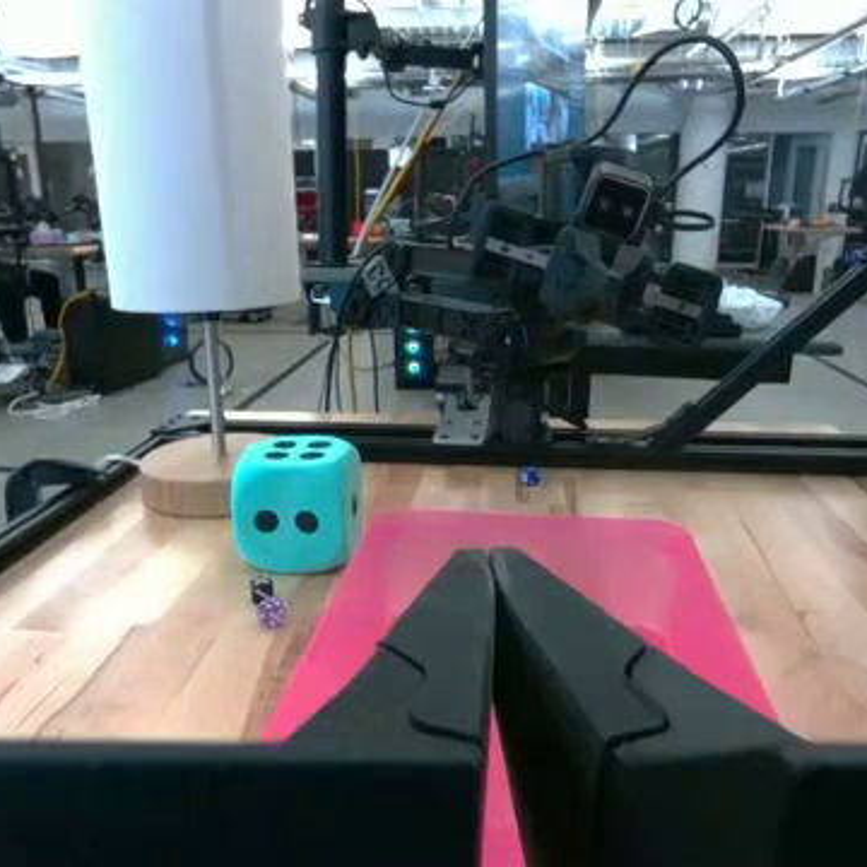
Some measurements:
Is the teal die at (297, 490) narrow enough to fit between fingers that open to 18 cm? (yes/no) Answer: yes
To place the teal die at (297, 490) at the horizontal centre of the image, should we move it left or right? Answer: right
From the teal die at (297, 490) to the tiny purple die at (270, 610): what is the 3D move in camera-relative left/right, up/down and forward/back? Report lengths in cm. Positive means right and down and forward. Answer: -0.9, 7.1, -4.9
